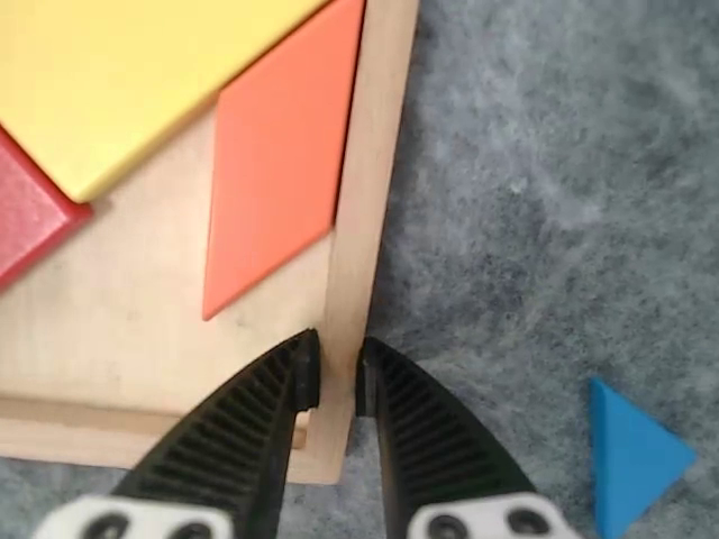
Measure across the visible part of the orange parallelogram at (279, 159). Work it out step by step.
True size ≈ 2.7 cm
Endpoints: (215, 150), (342, 168)
Size in pixels = √((342 - 215)² + (168 - 150)²) = 128 px
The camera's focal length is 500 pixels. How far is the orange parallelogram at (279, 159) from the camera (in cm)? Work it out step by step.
Distance from the camera = focal length × true size / size in pixels = 500 × 2.7 / 128 = 10.5 cm
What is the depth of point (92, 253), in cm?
11.6
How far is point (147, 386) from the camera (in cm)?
12.2
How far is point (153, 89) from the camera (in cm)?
10.1
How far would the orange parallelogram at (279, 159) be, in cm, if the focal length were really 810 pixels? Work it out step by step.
Distance from the camera = focal length × true size / size in pixels = 810 × 2.7 / 128 = 17.1 cm
